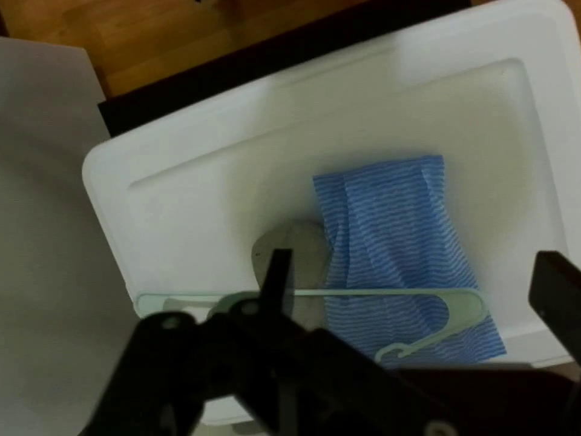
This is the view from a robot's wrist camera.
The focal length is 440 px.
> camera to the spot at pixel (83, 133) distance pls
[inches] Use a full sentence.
In this image, the depth of the spot at pixel (83, 133) is roughly 41.4 in.
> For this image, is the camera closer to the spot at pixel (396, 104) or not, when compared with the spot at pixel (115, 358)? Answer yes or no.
yes
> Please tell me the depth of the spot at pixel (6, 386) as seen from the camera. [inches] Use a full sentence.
The distance between the lens and the spot at pixel (6, 386) is 28.0 in.
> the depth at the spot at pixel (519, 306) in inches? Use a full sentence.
The z-distance from the camera to the spot at pixel (519, 306) is 19.0 in.
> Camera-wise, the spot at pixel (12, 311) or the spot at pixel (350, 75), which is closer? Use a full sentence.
Of the spot at pixel (350, 75) and the spot at pixel (12, 311), the one nearer the lens is the spot at pixel (350, 75).
